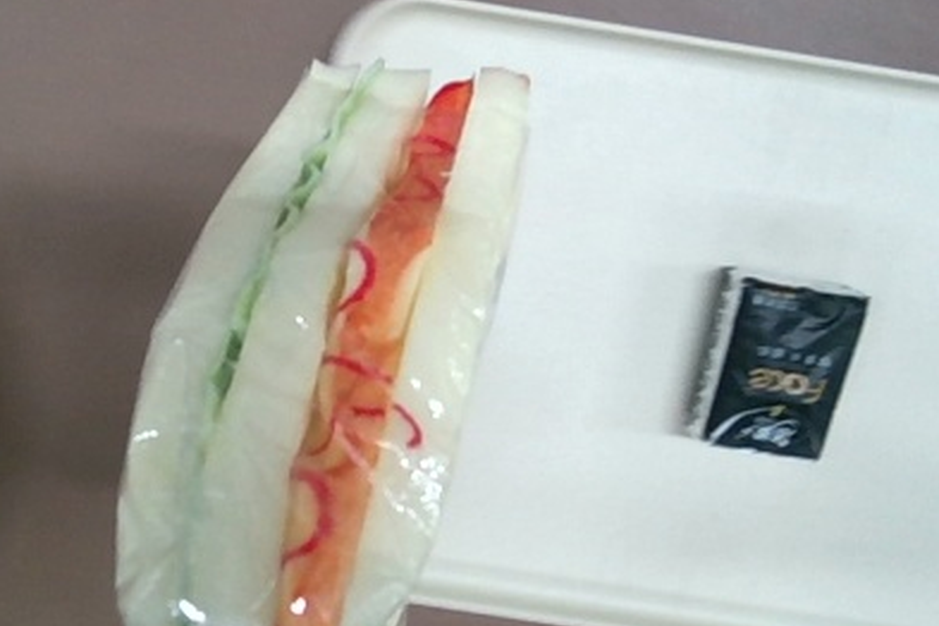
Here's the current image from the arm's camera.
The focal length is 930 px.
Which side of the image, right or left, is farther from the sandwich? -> Right
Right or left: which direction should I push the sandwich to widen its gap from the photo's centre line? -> Left
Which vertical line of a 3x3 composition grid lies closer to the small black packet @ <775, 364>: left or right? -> Right
